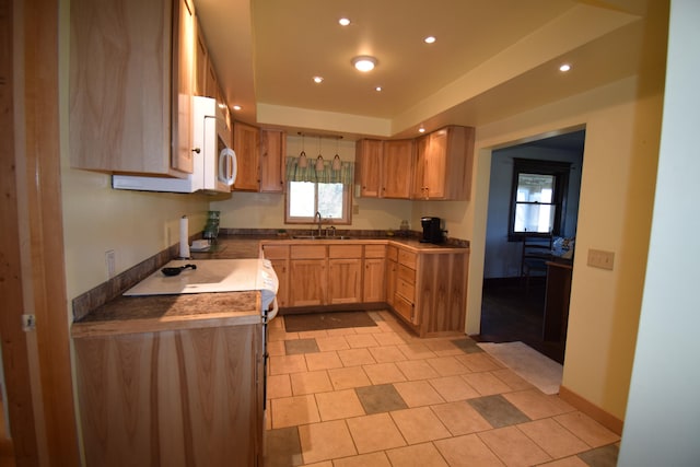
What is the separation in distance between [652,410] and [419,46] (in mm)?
2253

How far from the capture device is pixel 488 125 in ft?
10.4

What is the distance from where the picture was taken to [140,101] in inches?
42.0

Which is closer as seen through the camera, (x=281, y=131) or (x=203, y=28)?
(x=203, y=28)

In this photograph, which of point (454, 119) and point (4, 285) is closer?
point (4, 285)

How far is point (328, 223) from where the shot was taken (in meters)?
4.45

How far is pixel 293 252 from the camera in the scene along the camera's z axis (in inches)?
148

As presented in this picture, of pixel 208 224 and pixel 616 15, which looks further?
pixel 208 224

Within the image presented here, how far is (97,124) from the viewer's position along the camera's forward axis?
1047 mm

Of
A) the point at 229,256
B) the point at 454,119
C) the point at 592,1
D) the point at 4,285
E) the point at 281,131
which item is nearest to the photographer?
the point at 4,285

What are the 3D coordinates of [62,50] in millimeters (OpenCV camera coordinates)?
(-925, -589, 998)

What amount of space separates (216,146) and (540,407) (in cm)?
274

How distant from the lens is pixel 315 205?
4422 millimetres

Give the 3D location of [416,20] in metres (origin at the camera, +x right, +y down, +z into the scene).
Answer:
(0.40, -1.28, 1.86)

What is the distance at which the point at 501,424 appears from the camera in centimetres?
202

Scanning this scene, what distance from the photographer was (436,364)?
9.10 ft

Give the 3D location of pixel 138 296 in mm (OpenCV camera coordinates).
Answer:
(-961, 288, 1405)

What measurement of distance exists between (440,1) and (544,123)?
4.77 ft

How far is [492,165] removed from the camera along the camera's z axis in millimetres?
5211

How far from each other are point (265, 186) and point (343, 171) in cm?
110

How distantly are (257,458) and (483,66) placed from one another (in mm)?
2811

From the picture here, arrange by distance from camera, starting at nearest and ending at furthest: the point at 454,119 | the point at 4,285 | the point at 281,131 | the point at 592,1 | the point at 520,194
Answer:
1. the point at 4,285
2. the point at 592,1
3. the point at 454,119
4. the point at 281,131
5. the point at 520,194

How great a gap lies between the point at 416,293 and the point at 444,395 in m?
1.15
